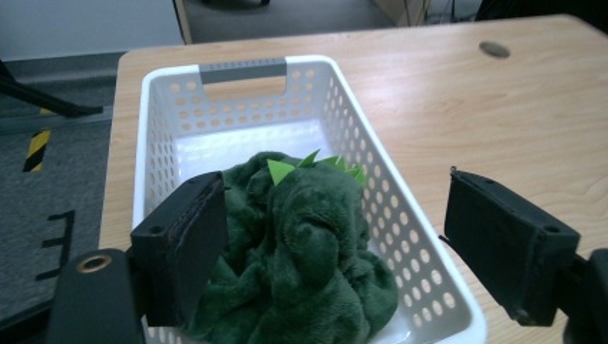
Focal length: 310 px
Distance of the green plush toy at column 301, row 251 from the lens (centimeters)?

I'd say 15.1 cm.

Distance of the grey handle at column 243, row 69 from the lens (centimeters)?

I'd say 28.3 cm.

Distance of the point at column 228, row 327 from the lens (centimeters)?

I'd say 18.2 cm.

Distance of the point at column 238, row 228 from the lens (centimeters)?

I'd say 21.3 cm.

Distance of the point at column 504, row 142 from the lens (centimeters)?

I'd say 35.7 cm.

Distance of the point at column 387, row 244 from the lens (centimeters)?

I'd say 23.8 cm.

